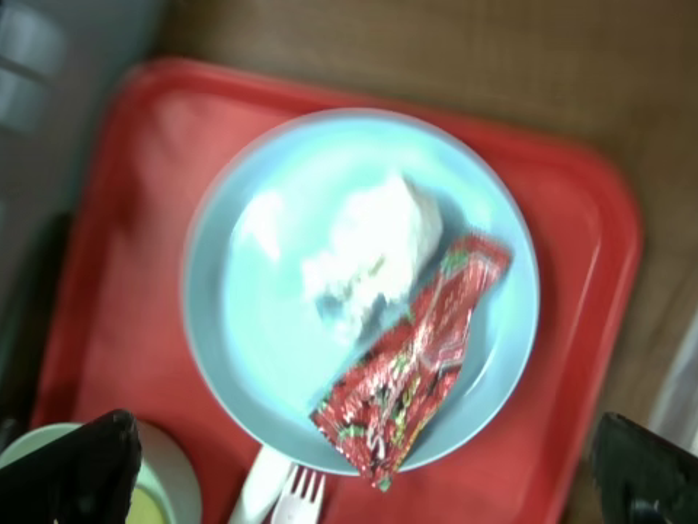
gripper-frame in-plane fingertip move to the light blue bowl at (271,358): Left by 54 millimetres and down by 90 millimetres.
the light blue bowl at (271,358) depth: 267 millimetres.
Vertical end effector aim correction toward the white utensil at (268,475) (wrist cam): Down.
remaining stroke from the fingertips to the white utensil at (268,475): 118 millimetres.
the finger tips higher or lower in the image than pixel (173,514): Higher.
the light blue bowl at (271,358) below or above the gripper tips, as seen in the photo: Above.
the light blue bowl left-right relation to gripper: Left.
